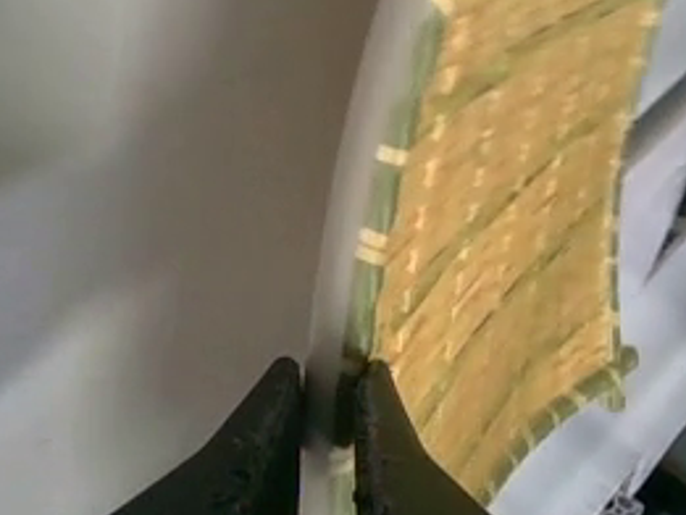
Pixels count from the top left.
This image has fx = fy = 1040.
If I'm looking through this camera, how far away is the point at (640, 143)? About 382 millimetres from the camera.
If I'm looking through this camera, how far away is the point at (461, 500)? About 93 millimetres from the camera.
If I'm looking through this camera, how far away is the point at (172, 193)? About 179 millimetres from the camera.
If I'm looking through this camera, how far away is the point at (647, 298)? About 537 millimetres from the camera.
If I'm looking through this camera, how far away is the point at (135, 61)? About 155 millimetres from the camera.
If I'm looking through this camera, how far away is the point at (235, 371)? About 229 millimetres from the camera.
